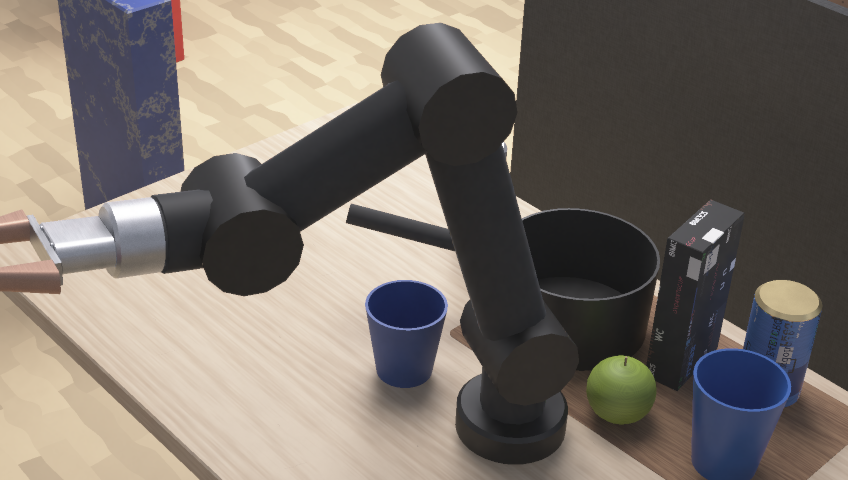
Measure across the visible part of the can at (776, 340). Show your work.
Actual size ~ 6.5 cm
Edges: (746, 333), (811, 350)
Size in pixels = sqrt((811 - 746)**2 + (350 - 333)**2) = 67 px
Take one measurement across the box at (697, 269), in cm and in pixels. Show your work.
Actual size ~ 19.9 cm
Edges: (673, 388), (711, 200)
Size in pixels = sqrt((711 - 673)**2 + (388 - 200)**2) = 192 px
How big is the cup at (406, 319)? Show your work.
Actual size ~ 11.0 cm
Edges: (406, 280), (406, 387)
Size in pixels = 387 - 280 = 107 px
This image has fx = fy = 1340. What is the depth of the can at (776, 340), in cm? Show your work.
Depth = focal length * actual size / size in pixels = 1340 * 6.5 / 67 = 130.0 cm
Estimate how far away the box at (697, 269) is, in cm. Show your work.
Depth = focal length * actual size / size in pixels = 1340 * 19.9 / 192 = 138.9 cm
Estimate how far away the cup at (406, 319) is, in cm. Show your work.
Depth = focal length * actual size / size in pixels = 1340 * 11.0 / 107 = 137.8 cm
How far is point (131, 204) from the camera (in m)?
1.063
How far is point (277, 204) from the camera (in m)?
1.082
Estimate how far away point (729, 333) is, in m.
1.480
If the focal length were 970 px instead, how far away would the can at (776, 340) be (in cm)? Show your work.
Depth = focal length * actual size / size in pixels = 970 * 6.5 / 67 = 94.1 cm
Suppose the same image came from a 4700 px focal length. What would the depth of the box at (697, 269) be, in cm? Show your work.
Depth = focal length * actual size / size in pixels = 4700 * 19.9 / 192 = 487.1 cm
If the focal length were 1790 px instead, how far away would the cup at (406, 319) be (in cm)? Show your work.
Depth = focal length * actual size / size in pixels = 1790 * 11.0 / 107 = 184.0 cm
